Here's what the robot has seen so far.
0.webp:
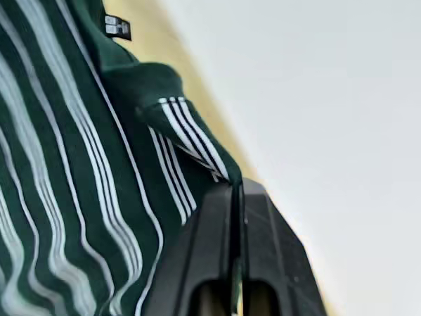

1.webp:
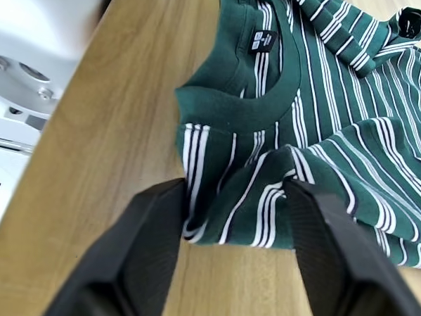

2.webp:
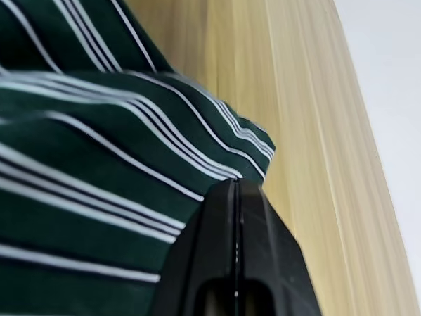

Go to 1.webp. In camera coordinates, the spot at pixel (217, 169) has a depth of eleven centimetres.
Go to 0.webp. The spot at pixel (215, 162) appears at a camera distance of nine centimetres.
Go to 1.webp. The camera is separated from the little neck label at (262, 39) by seventeen centimetres.
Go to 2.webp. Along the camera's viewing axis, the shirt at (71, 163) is ten centimetres out.
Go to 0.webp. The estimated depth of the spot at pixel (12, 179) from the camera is seventeen centimetres.
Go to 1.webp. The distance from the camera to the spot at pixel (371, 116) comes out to nineteen centimetres.
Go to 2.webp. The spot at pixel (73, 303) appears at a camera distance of nine centimetres.
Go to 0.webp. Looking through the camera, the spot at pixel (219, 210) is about seven centimetres away.
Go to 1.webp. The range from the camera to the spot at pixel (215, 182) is eleven centimetres.
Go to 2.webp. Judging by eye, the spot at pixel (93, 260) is ten centimetres from the camera.
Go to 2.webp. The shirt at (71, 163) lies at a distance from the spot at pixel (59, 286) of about five centimetres.
